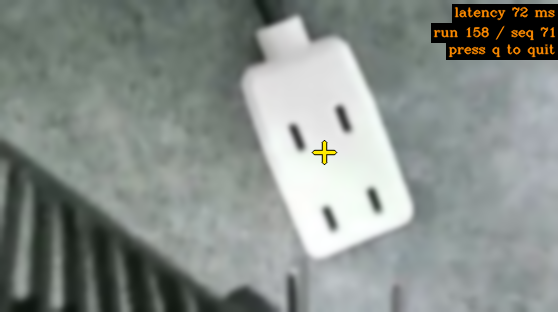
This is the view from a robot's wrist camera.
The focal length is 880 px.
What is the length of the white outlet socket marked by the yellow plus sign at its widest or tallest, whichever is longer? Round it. roughly 6 centimetres
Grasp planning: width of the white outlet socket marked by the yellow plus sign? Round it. roughly 3 centimetres
